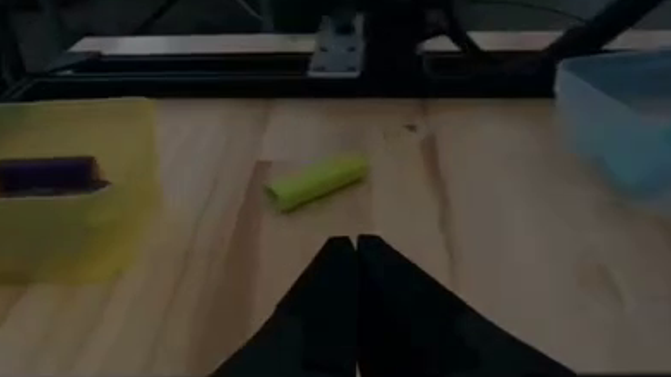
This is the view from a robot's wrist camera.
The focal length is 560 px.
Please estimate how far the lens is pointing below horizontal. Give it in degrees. 36
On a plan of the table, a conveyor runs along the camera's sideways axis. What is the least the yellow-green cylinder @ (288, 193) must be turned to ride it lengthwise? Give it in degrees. 35
